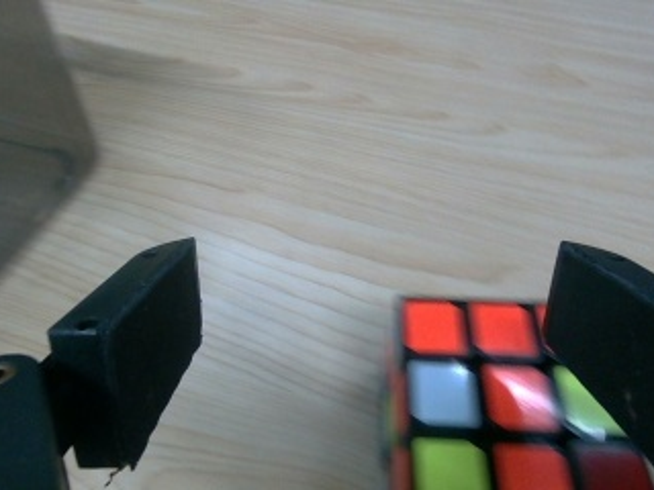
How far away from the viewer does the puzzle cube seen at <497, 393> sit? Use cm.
Approx. 10.9 centimeters

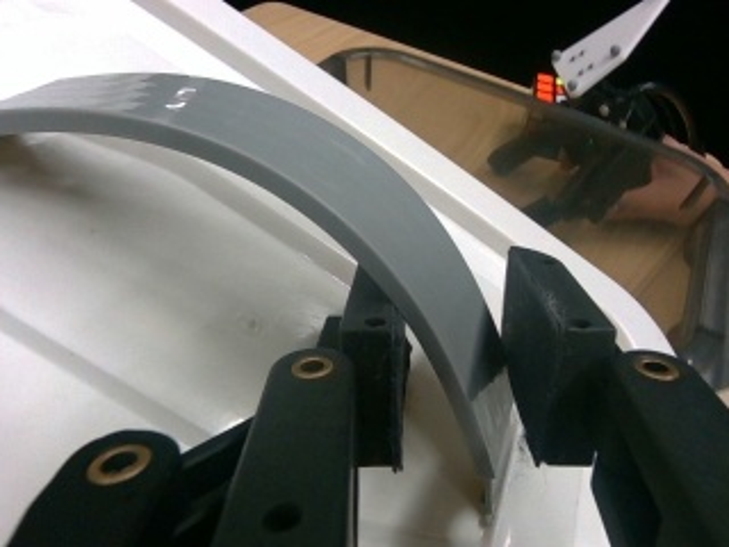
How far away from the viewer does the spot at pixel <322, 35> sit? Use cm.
Approx. 62.6 centimeters

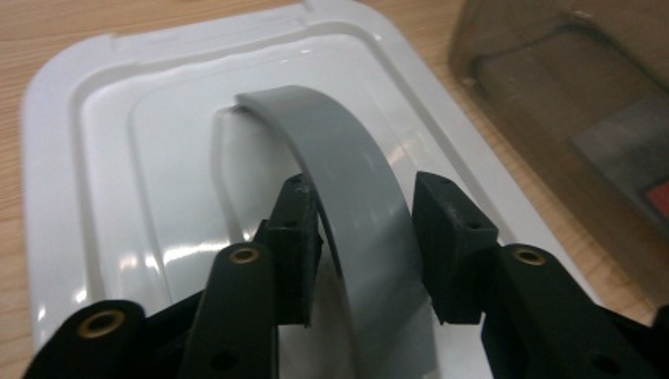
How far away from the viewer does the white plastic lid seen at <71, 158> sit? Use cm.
Approx. 13.7 centimeters

